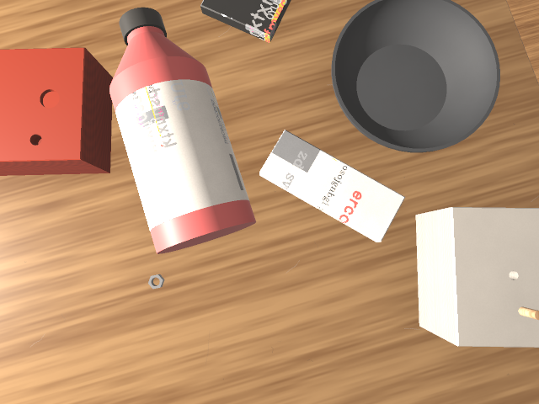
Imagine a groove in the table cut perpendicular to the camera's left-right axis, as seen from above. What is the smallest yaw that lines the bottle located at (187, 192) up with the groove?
18 degrees.
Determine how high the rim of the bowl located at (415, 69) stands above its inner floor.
3 cm.
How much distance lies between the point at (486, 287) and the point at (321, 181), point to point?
12 cm.
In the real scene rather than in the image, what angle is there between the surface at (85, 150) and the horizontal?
89 degrees.
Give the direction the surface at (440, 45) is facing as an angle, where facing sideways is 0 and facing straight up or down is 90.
49 degrees.
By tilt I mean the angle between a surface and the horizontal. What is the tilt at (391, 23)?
46 degrees.
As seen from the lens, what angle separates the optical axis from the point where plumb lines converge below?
7 degrees.
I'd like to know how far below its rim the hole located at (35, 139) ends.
1 cm.
